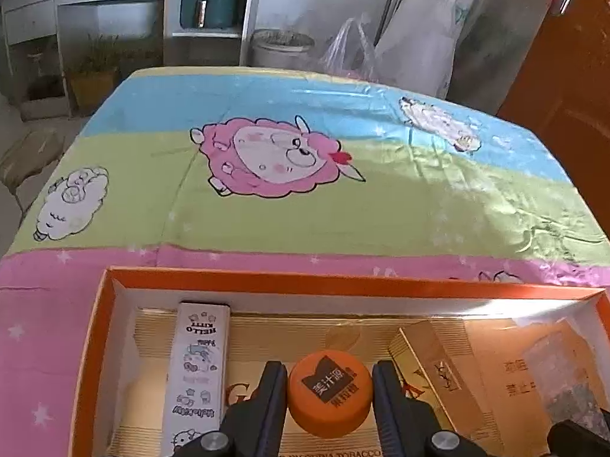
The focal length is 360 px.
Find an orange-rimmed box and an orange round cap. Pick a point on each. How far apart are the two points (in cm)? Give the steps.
Orange-rimmed box: pixel (90, 368), depth ≈ 11.6 cm
Orange round cap: pixel (330, 393), depth ≈ 11.7 cm
Difference in the image plane ≈ 9.4 cm
Depth difference = 11.7 - 11.6 = 0.1 cm
Straight-line distance = √(difference in the image plane² + depth difference²) = √(9.4² + 0.1²) = 9.4 cm
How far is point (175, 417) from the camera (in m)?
0.12
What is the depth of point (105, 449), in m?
0.12
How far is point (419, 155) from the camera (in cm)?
30.2
